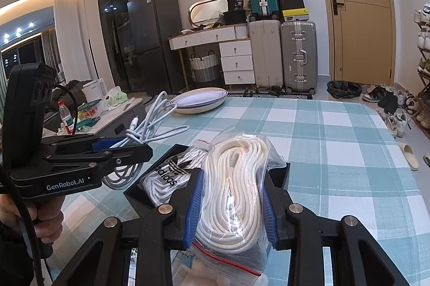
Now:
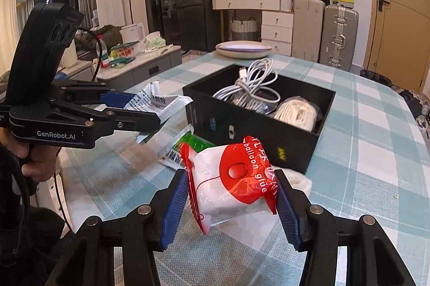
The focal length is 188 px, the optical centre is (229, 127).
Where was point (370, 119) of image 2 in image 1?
[341, 160]
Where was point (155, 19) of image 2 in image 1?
[119, 67]
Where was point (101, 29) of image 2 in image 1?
[67, 85]
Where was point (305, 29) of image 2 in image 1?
[264, 53]
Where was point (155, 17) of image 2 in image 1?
[118, 65]
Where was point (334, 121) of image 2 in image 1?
[299, 180]
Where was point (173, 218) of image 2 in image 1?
on the gripper
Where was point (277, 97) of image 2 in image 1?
hidden
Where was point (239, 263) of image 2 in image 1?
out of view
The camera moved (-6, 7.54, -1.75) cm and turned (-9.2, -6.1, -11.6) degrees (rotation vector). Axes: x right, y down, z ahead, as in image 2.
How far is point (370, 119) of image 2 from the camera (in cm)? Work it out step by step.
In image 1: (341, 160)
Lens distortion: too large to triangulate
Depth by eye ≈ 30.4 cm
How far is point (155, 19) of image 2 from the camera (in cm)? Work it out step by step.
In image 1: (119, 67)
Lens distortion: too large to triangulate
Depth by eye ≈ 256.3 cm
